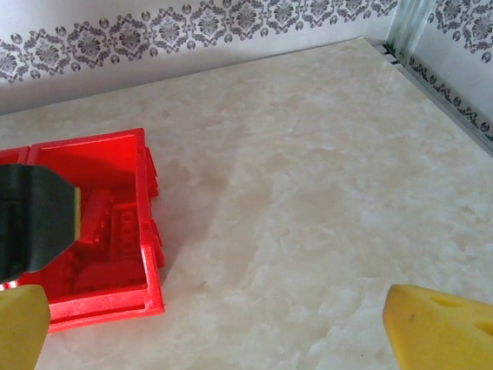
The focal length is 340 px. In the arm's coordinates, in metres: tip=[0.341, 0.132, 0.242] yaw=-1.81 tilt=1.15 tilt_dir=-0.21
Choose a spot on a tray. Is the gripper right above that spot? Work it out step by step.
Tray: pixel (110, 222)
Where the gripper would land: below the picture
Error right in the picture ~ -0.125 m
Error up in the picture ~ 0.158 m
Picture right, in the arm's axes = (cos(yaw), sin(yaw)) = (cos(-1.81), sin(-1.81)) = (-0.237, -0.972)
Picture up, in the arm's axes = (-sin(yaw), cos(yaw)) = (0.972, -0.237)
Move = error right * picture right + error up * picture up = -0.125 * (-0.237, -0.972) + 0.158 * (0.972, -0.237) = (0.183, 0.084) m
Goal = tip + move = (0.341, 0.132) + (0.183, 0.084) = (0.524, 0.216) m
Distance to move = sqrt(0.183**2 + 0.084**2) = 0.201 m
Lined up (within 0.02 m)? 0.201 >= 0.02, so no
